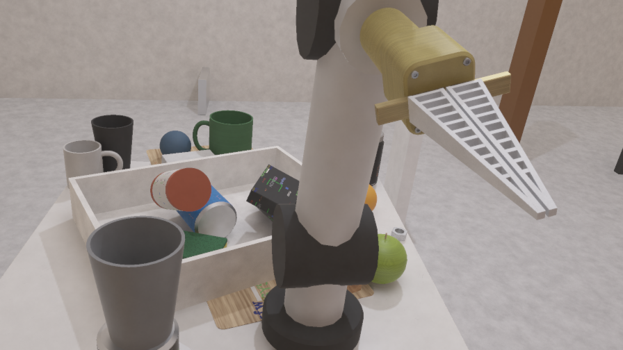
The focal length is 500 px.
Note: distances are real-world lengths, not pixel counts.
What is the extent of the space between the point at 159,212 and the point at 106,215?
88 mm

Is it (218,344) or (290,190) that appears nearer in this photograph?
(218,344)

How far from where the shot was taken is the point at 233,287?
720mm

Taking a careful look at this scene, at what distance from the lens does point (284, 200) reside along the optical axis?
0.82 meters

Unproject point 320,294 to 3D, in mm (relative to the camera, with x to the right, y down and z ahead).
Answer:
(10, 143, 606)

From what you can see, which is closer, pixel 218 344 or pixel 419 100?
pixel 419 100

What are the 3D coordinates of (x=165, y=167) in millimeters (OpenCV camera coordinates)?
(-263, -14, 907)

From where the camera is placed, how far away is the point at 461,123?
288 mm

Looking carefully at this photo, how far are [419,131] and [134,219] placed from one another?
278mm

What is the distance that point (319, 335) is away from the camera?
614 mm

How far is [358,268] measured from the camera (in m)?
0.58

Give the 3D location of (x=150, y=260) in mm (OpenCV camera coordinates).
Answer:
(-154, 82, 483)

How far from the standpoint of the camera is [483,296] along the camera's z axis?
2083 mm

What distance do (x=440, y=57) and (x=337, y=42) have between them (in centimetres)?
14.4

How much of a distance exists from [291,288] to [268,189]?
235 millimetres

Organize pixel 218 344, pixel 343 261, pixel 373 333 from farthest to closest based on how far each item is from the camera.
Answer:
pixel 373 333 → pixel 218 344 → pixel 343 261

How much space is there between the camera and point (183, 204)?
2.295 ft

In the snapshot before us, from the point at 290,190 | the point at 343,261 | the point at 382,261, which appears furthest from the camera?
the point at 290,190

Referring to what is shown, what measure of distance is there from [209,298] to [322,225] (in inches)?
9.54

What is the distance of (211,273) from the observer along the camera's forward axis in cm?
68.5

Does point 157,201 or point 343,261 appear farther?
point 157,201

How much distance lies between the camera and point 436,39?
334 millimetres

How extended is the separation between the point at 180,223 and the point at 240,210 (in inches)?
4.46
